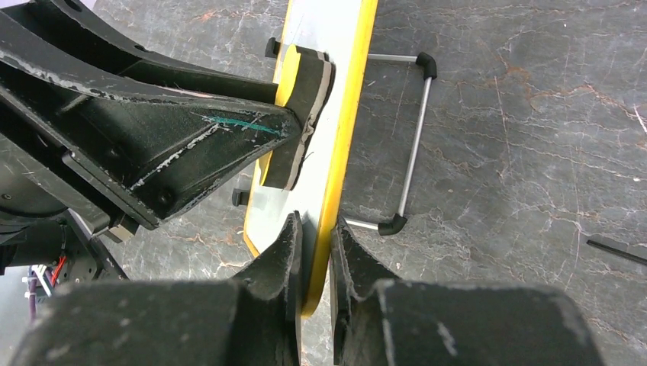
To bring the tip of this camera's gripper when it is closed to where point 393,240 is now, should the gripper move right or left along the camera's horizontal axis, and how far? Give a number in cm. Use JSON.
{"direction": "right", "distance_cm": 6.2}

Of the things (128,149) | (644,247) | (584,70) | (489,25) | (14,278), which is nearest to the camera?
(128,149)

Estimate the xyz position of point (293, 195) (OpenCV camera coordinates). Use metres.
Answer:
(-0.014, 0.006, 0.168)

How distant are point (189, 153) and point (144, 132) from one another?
2.0 centimetres

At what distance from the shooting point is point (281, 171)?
6.56 inches

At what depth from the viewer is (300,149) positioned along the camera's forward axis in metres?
0.161

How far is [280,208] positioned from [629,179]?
0.230 metres

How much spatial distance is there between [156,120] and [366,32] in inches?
3.70

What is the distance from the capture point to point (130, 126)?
0.456ft

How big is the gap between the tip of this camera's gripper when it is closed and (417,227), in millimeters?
146

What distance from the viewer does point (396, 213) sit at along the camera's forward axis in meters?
0.279

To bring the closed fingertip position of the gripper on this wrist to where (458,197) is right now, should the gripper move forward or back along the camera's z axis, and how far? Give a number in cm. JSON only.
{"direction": "forward", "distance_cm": 11.1}

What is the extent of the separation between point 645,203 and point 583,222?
0.116ft

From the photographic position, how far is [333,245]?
0.103 meters

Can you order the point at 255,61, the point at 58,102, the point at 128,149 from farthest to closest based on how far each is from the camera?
the point at 255,61
the point at 128,149
the point at 58,102

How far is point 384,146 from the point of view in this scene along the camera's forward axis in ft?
0.959

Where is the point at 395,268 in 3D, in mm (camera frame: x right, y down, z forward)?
(61, 70, 273)

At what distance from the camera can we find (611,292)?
0.212m

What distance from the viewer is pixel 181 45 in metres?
0.430

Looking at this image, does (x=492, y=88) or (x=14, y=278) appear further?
(x=14, y=278)

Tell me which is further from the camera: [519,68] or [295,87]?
[519,68]

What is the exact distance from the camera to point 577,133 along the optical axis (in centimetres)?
23.2

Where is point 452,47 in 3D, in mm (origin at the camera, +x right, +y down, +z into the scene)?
(111, -116, 278)

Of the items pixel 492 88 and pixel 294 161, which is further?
pixel 492 88

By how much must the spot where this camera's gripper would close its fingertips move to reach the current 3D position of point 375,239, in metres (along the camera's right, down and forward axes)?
(0.048, 0.031, 0.134)

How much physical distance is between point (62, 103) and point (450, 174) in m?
0.247

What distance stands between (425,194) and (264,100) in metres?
0.160
